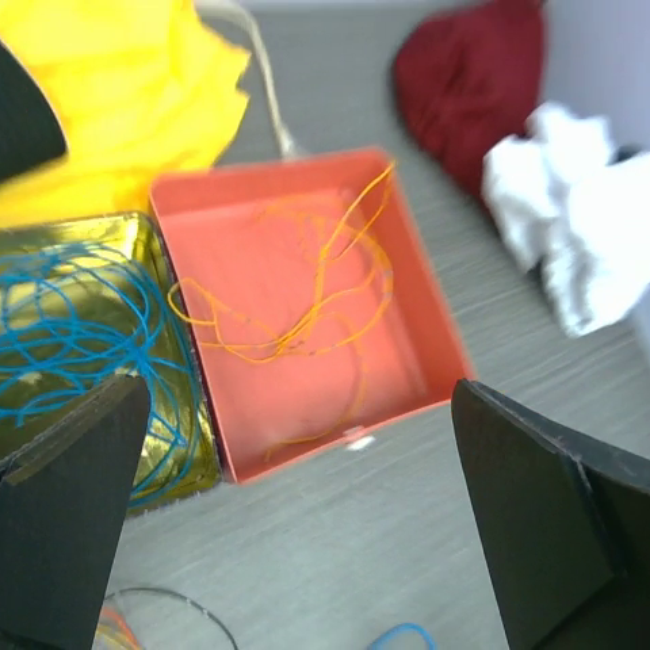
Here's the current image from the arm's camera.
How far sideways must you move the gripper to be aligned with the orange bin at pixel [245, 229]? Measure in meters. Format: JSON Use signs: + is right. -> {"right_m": -0.045}
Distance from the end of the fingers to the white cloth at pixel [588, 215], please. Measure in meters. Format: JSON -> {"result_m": 0.371}
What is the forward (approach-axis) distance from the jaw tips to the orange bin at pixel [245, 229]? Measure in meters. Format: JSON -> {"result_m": 0.239}
